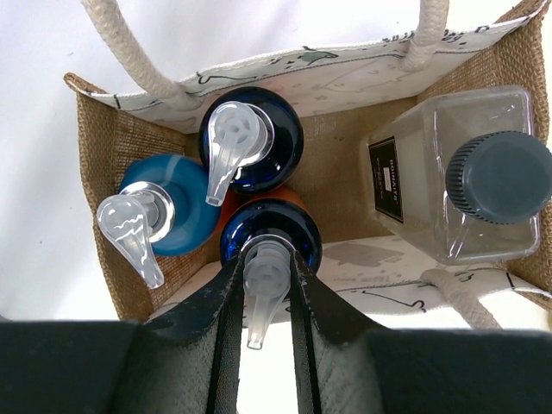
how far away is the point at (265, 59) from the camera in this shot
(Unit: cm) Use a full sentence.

Along the camera's viewing axis, the point at (265, 59) is 15 centimetres out.

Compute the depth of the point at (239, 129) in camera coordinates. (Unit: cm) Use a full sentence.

The range from the camera to the point at (239, 129) is 13 centimetres.

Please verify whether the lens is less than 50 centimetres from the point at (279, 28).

Yep.

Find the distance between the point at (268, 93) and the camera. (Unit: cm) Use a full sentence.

The point at (268, 93) sits 17 centimetres from the camera.

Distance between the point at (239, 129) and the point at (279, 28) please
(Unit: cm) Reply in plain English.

Straight-line distance, the point at (239, 129) to the point at (279, 28): 21 centimetres.

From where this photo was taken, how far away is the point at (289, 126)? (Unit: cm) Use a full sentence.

The camera depth at the point at (289, 126) is 17 centimetres.

